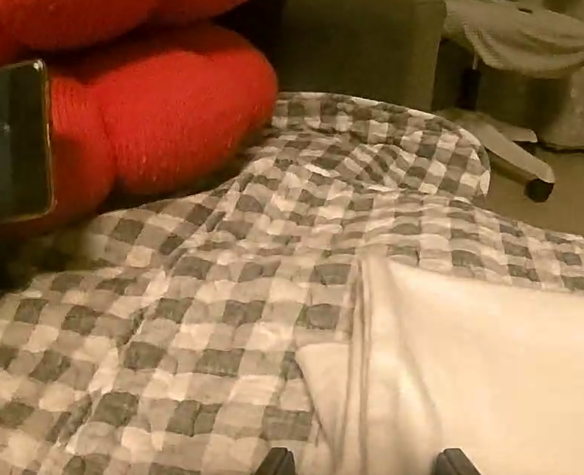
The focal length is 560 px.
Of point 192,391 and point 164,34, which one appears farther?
point 164,34

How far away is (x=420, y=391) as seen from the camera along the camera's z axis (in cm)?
18.0

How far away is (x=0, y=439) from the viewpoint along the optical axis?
209 millimetres

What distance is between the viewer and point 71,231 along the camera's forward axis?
34.1 cm

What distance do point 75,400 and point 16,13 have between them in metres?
0.239

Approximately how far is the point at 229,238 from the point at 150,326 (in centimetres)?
9.2

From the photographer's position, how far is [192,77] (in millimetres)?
390

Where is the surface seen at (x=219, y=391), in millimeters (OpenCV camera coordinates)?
(-29, 60, 214)

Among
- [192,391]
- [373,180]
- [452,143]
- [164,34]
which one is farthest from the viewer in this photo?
[452,143]

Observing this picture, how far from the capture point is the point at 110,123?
0.353m

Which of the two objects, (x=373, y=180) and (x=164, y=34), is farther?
(x=373, y=180)

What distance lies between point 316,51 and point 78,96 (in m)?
0.283

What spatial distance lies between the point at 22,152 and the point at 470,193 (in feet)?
1.321

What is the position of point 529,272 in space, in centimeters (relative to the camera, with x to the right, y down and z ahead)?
(13.5, 1.7, 30.1)

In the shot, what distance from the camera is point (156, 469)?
0.597 feet

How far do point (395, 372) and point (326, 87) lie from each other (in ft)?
1.422

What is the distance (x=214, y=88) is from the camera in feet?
1.301

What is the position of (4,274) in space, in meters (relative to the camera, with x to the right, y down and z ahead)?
(-0.179, 0.016, 0.316)

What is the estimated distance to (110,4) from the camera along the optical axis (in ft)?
1.087

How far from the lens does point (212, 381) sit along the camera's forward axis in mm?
219

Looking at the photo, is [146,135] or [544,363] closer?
[544,363]

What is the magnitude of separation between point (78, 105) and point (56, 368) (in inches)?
6.89

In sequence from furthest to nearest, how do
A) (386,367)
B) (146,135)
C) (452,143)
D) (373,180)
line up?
(452,143) > (373,180) > (146,135) > (386,367)
